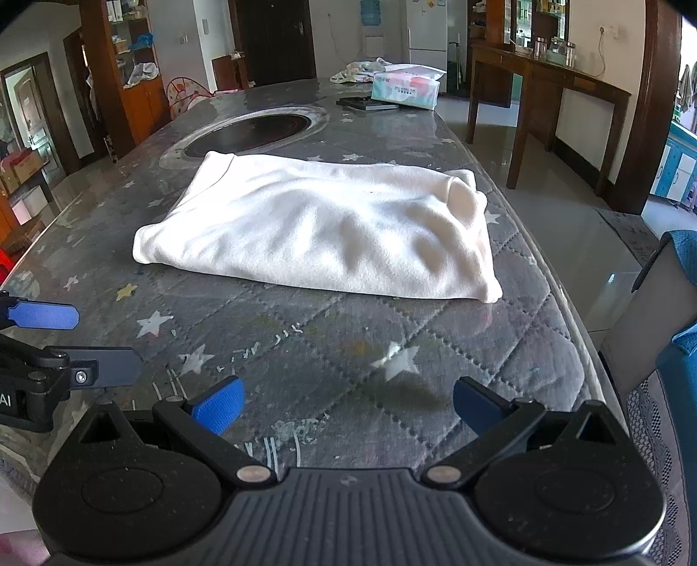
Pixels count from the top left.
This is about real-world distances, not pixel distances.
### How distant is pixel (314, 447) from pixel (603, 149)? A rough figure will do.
About 2.35 metres

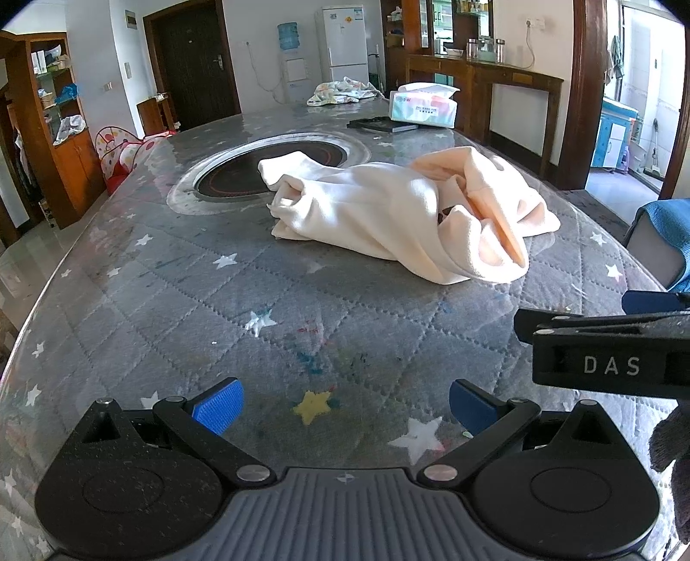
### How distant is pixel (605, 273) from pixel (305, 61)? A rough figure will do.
About 4.33 metres

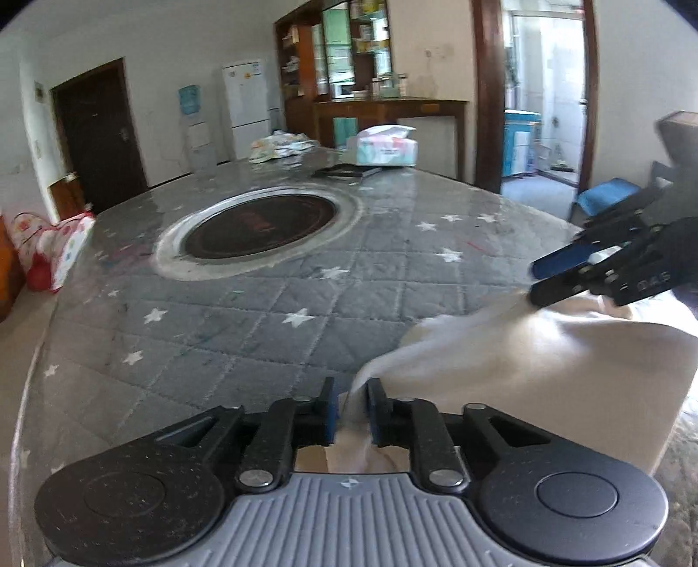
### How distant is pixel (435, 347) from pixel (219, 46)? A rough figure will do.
About 4.60 metres

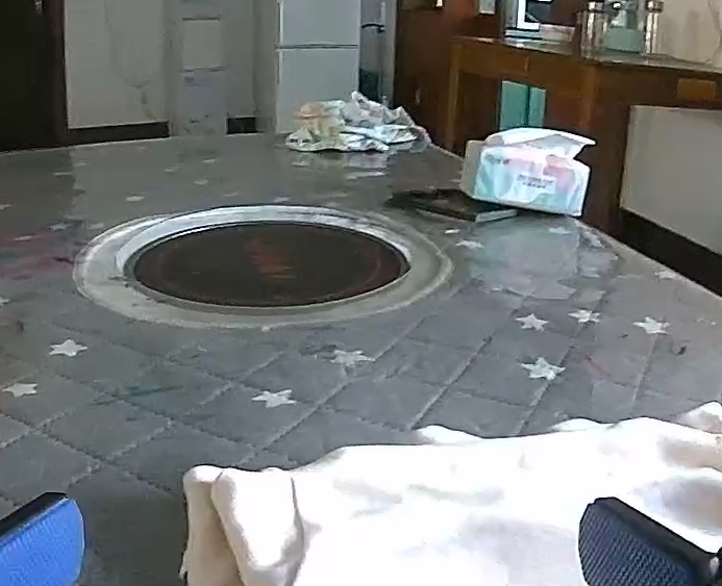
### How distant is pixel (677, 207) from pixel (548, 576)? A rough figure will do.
About 2.62 metres

